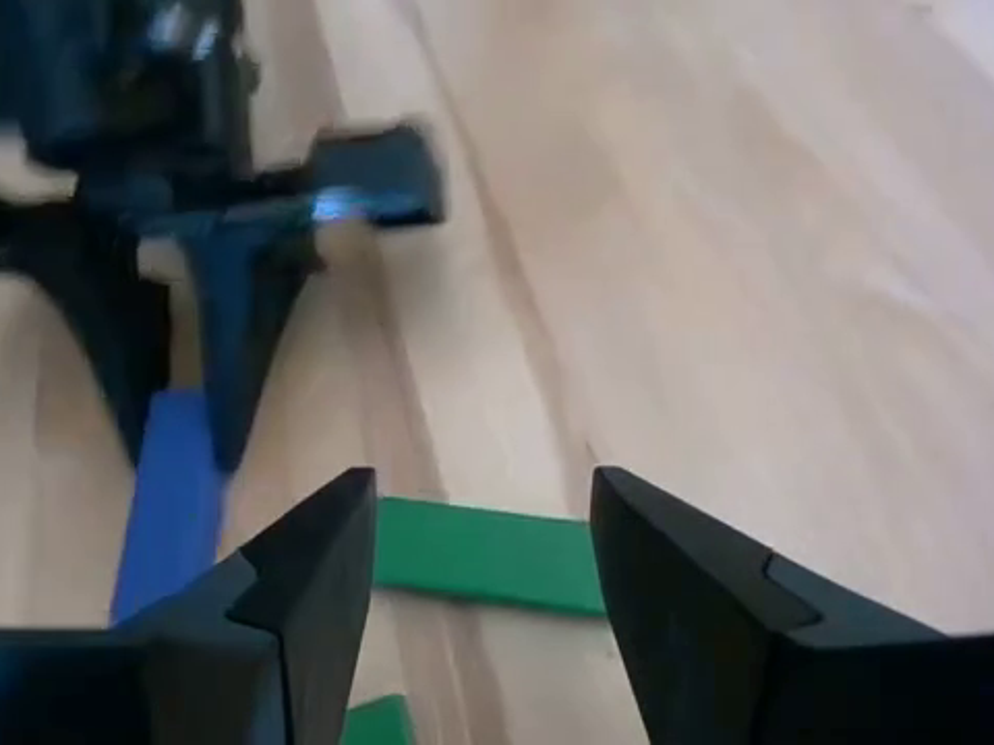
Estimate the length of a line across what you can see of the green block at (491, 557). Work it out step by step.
Real size ≈ 2.4 cm
Endpoints: (486, 602), (497, 512)
Size in pixels = √((497 − 486)² + (602 − 512)²) = 91 px
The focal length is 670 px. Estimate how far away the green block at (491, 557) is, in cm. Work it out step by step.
Depth = focal length × real size / size in pixels = 670 × 2.4 / 91 = 17.7 cm
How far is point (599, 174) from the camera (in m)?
0.254
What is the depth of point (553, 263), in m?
0.238
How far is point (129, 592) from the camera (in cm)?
19.5
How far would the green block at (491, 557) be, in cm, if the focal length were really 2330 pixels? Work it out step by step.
Depth = focal length × real size / size in pixels = 2330 × 2.4 / 91 = 61.5 cm
